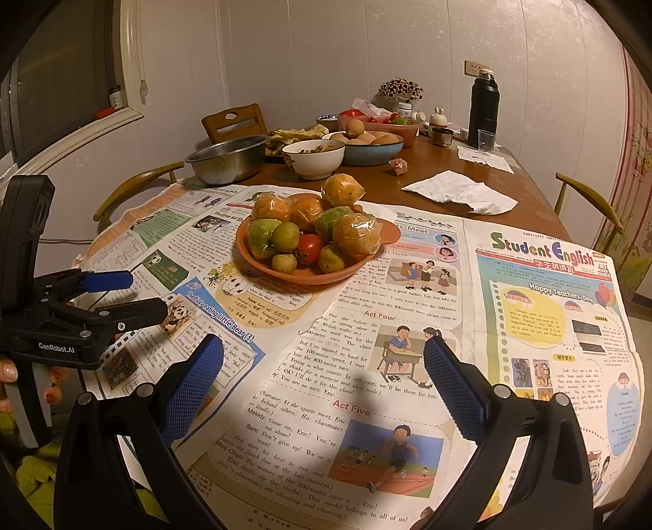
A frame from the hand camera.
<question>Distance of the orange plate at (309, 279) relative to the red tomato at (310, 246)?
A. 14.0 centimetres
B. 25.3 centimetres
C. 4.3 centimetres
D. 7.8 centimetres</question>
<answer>C</answer>
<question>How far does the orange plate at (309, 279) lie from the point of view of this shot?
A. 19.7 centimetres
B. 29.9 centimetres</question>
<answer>A</answer>
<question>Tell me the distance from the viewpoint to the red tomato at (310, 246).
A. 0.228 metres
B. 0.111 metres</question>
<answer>A</answer>
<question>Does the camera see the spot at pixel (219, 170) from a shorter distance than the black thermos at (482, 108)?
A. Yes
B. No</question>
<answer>A</answer>
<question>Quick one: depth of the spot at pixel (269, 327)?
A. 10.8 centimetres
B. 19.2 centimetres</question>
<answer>B</answer>
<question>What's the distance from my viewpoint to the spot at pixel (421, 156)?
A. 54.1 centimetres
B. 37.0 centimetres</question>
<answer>A</answer>
